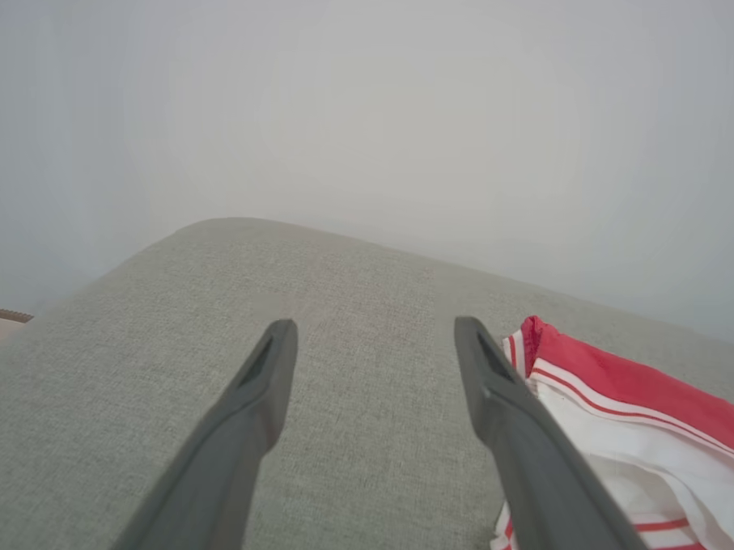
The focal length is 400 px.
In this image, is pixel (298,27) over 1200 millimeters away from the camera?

No.

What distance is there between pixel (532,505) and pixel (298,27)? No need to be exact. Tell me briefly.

Going straight from pixel (532,505) to pixel (298,27) covers 575 millimeters.

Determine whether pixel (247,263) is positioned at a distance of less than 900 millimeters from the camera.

Yes.

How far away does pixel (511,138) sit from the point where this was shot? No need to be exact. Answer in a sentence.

In this image, the depth of pixel (511,138) is roughly 510 millimeters.

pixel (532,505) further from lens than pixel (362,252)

No.

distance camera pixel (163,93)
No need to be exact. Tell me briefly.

By my estimate, pixel (163,93) is 584 millimeters from the camera.

